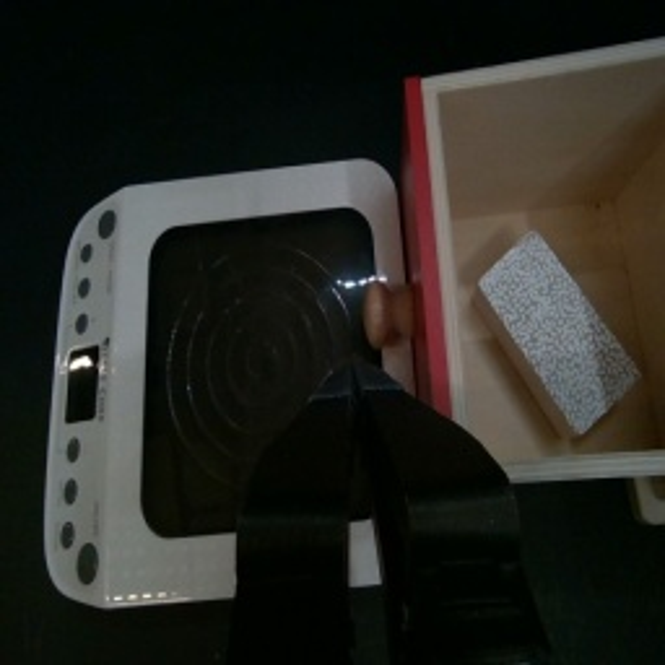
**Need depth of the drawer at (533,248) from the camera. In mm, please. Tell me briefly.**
Its depth is about 203 millimetres.

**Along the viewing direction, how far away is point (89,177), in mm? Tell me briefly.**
Maybe 245 millimetres.

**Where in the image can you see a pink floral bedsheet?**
I can't tell, because I don't see any pink floral bedsheet.

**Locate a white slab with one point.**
(559,333)

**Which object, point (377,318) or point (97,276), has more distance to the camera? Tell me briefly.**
It would be point (97,276).

